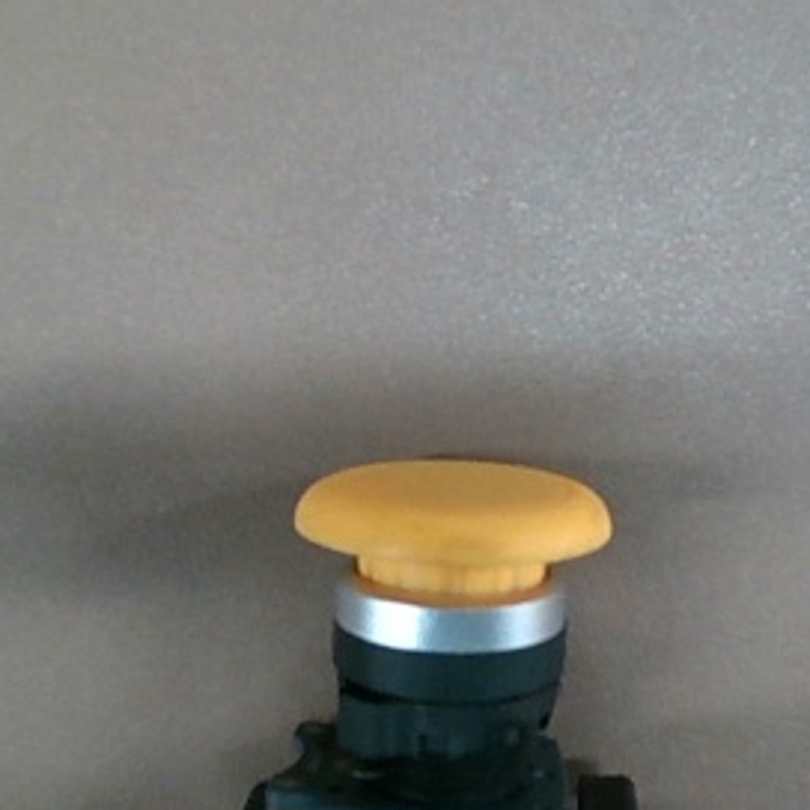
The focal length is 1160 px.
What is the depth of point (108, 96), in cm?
15.8
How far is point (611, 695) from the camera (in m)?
0.165
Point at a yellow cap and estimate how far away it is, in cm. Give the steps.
Location: (454, 534)
Opposite edges: (299, 531), (608, 531)
Size in the image = 608 − 299 = 309 px
Real size ≈ 3.9 cm
Depth = focal length × real size ÷ size in the image = 1160 × 3.9 ÷ 309 = 14.6 cm
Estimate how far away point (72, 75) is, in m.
0.158
